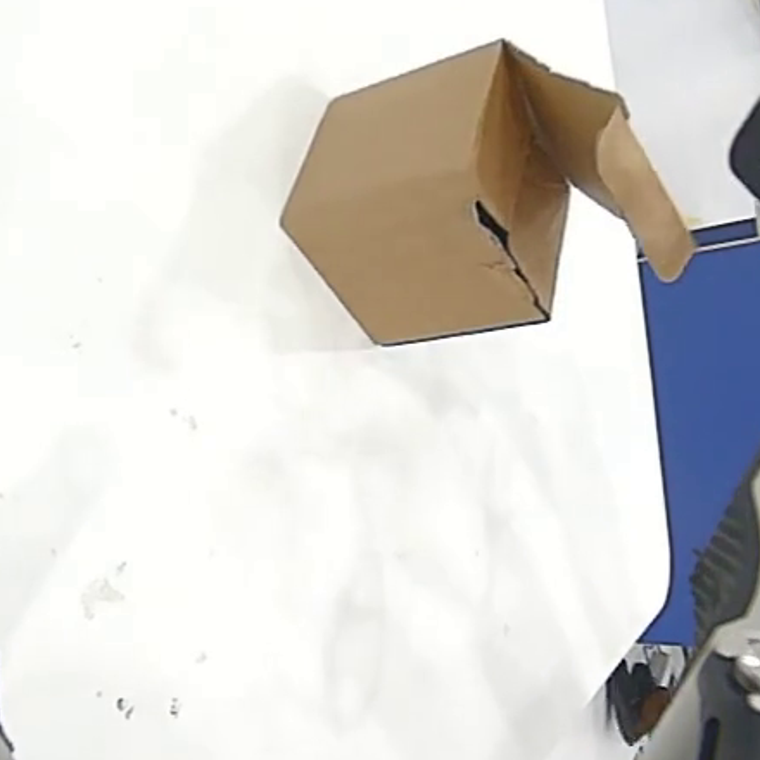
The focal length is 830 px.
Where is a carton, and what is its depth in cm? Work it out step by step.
Position in the image: (422, 225)
Endpoints: (428, 63), (521, 326)
Apparent span = √((521 - 428)² + (326 - 63)²) = 279 px
Physical span ≈ 10.8 cm
Distance from the camera = focal length × physical span / apparent span = 830 × 10.8 / 279 = 32.1 cm
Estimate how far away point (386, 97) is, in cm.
32.9
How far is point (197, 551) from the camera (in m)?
0.274
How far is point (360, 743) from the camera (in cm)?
34.1
